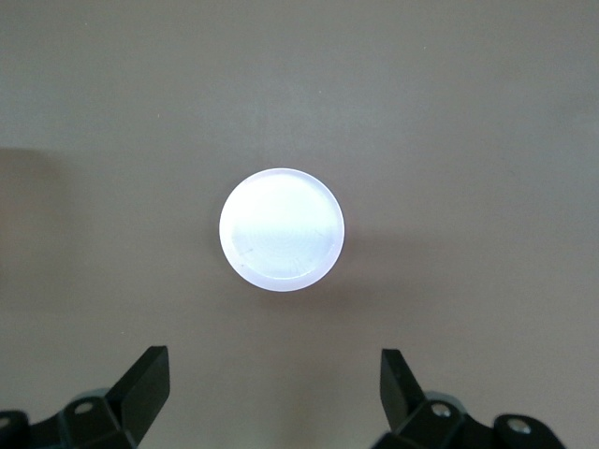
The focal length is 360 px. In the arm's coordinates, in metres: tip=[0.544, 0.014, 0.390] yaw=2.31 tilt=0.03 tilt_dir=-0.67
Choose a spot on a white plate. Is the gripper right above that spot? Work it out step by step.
White plate: at (282, 231)
Spot straight below the gripper: (300, 234)
Error right in the image ≈ -0.027 m
Error up in the image ≈ 0.004 m
Image right, in the arm's axes = (cos(yaw), sin(yaw)) = (cos(2.31), sin(2.31)) = (-0.674, 0.739)
Image up, in the arm's axes = (-sin(yaw), cos(yaw)) = (-0.739, -0.674)
Move = error right * image right + error up * image up = -0.027 * (-0.674, 0.739) + 0.004 * (-0.739, -0.674) = (0.015, -0.023) m
Target = tip + move = (0.544, 0.014) + (0.015, -0.023) = (0.559, -0.009) m
Length of the move = sqrt(0.015^2 + (-0.023)^2) = 0.027 m
Lined up (within 0.02 m)? 0.027 >= 0.02, so no
